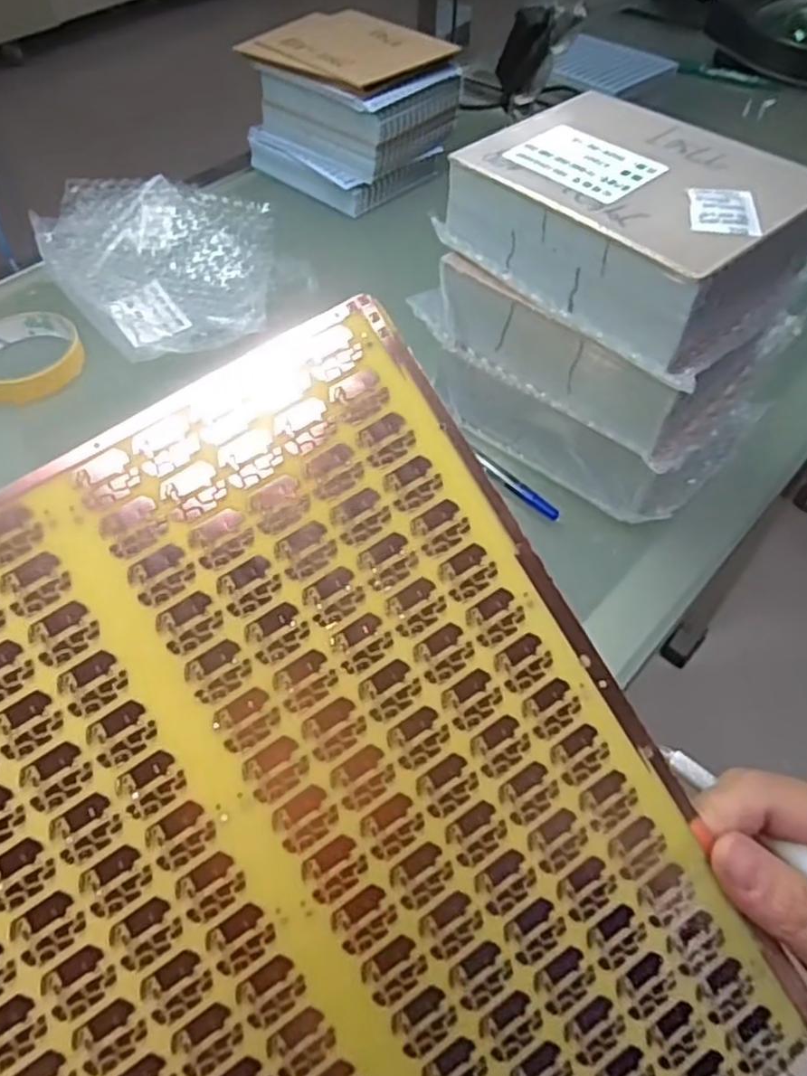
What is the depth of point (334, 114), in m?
0.630
